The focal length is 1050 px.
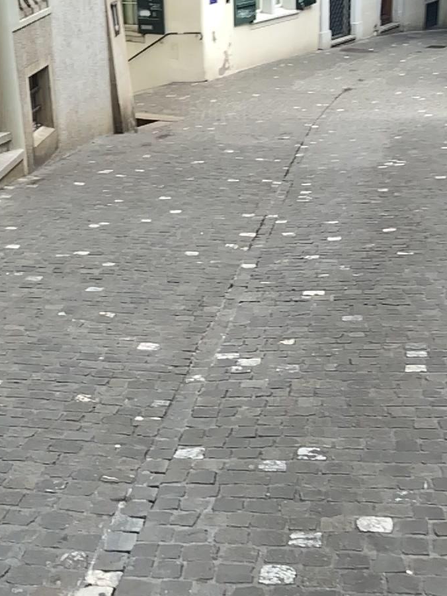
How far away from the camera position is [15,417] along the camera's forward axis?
4.02 meters

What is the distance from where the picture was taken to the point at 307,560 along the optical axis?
2981 millimetres

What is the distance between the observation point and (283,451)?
12.2ft

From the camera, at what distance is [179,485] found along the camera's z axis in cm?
346

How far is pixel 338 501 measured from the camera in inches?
131

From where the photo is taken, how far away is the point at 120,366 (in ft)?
14.9

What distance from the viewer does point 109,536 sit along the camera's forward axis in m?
3.15

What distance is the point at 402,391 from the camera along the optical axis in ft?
13.9
